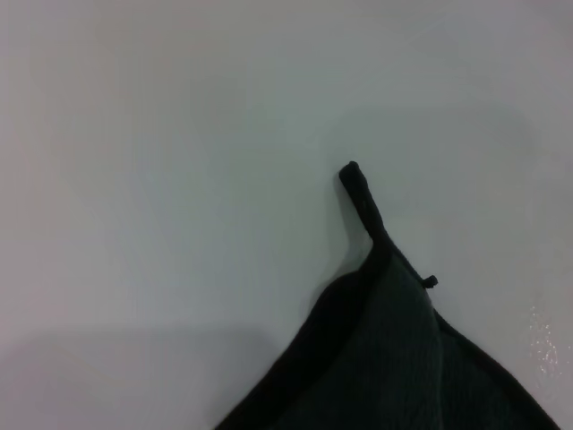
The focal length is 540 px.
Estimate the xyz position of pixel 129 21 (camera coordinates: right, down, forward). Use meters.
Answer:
(-0.075, -0.097, 0.274)

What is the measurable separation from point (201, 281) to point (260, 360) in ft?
0.127

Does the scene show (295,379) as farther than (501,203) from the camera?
No

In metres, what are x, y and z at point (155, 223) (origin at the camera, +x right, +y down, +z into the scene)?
(-0.052, 0.003, 0.228)

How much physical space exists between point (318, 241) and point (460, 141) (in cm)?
9.4

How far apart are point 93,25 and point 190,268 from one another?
0.136 metres

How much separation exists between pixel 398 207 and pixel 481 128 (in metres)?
0.068

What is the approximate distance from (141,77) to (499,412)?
0.687 feet

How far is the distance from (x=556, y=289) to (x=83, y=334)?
0.647ft

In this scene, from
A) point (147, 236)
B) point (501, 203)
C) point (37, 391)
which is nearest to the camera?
point (37, 391)

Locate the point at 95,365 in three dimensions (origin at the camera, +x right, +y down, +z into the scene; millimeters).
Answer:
(-67, 54, 200)

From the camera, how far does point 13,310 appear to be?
0.670 feet

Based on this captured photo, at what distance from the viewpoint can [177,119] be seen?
0.252 m

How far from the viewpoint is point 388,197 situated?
251 mm

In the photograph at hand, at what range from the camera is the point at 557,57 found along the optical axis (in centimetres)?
30.8

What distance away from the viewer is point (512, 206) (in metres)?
0.258

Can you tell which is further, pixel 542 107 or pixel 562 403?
pixel 542 107

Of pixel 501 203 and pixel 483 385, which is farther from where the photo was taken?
pixel 501 203

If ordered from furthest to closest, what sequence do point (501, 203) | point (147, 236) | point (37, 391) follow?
point (501, 203)
point (147, 236)
point (37, 391)

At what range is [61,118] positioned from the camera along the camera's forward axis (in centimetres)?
24.4

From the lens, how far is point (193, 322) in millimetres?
211

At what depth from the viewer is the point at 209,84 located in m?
0.264

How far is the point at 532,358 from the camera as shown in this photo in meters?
0.225
